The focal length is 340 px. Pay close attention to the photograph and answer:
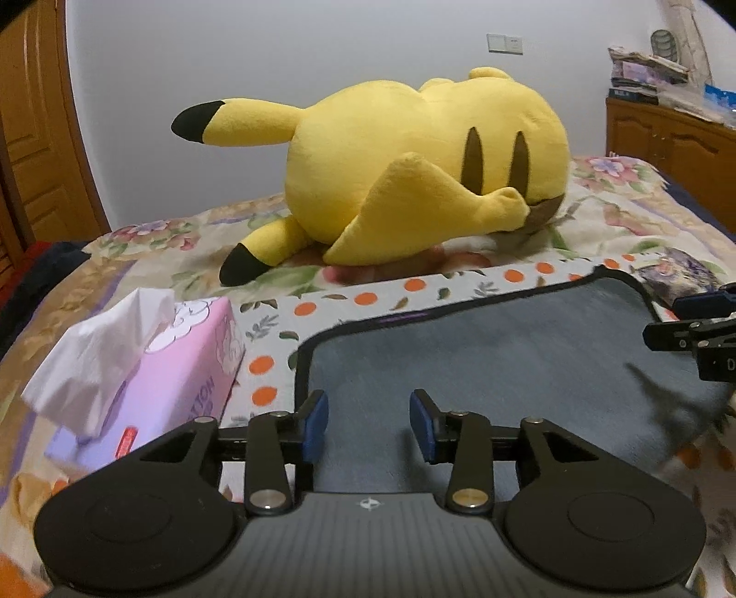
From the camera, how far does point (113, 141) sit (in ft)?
3.503

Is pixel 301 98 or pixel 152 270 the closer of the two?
pixel 152 270

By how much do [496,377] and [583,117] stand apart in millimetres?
1716

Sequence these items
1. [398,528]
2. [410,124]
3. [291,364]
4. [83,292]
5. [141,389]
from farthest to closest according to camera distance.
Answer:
1. [83,292]
2. [410,124]
3. [291,364]
4. [141,389]
5. [398,528]

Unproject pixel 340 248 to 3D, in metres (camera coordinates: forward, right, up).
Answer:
(0.355, -0.033, 0.074)

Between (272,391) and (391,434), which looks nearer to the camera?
(391,434)

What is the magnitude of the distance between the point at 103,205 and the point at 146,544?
181.7 cm

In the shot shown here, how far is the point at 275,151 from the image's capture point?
4.086ft

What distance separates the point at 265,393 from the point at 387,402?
3.51 inches

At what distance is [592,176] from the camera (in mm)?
613

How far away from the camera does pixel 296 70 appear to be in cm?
105.6

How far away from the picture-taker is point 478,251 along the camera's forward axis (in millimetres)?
400

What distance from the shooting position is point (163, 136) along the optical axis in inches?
43.98

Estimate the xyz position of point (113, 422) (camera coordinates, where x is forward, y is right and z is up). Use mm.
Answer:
(135, -135, -54)

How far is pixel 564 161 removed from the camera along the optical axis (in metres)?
0.352

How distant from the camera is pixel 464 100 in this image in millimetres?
347

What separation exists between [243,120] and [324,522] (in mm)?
401

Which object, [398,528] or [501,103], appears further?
[501,103]

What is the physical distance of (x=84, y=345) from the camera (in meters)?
0.118

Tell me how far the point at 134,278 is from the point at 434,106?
0.496 m

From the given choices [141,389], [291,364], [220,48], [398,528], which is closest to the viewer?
[398,528]

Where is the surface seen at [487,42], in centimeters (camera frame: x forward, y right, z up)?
(102.2, 48.5, 115.7)

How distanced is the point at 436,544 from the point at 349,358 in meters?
0.186
